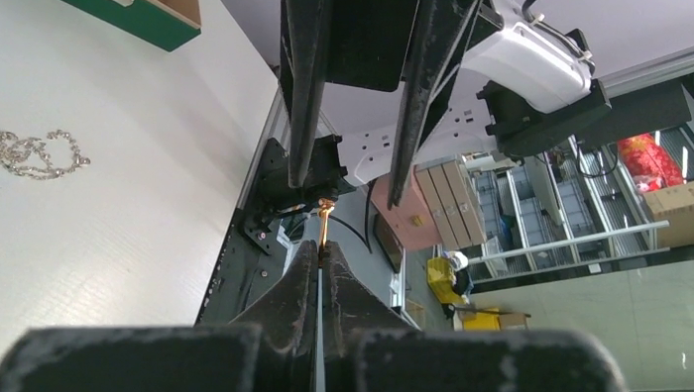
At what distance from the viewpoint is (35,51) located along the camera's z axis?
384 millimetres

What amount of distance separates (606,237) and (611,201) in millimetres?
373

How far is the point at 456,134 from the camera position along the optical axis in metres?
0.514

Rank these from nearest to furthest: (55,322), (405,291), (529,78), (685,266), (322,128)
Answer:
(55,322) → (529,78) → (322,128) → (405,291) → (685,266)

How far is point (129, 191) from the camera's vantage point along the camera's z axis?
1.441 ft

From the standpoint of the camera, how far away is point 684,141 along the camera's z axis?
4166 mm

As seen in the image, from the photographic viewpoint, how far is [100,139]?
0.425 m

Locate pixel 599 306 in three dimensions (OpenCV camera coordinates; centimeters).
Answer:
(233.6, 102.7, 404.4)

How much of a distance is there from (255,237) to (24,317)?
0.305 meters

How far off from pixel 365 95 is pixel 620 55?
1.573 feet

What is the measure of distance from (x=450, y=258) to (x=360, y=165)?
3.686 metres

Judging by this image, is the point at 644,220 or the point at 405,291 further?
the point at 644,220

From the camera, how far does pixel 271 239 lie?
634 mm

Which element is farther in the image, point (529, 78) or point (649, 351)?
point (649, 351)

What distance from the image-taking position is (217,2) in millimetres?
683

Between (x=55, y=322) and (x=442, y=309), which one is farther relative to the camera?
(x=442, y=309)

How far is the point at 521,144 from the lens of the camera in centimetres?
48.2

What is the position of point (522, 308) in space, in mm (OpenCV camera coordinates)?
(1729, 1110, 4272)

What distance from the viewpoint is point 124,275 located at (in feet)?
1.338

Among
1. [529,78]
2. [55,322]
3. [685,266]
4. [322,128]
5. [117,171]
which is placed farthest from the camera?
[685,266]

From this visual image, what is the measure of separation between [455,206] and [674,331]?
4.049m

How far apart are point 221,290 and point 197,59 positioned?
328 mm

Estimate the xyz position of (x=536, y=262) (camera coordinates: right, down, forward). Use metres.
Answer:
(1.841, 0.652, 4.226)
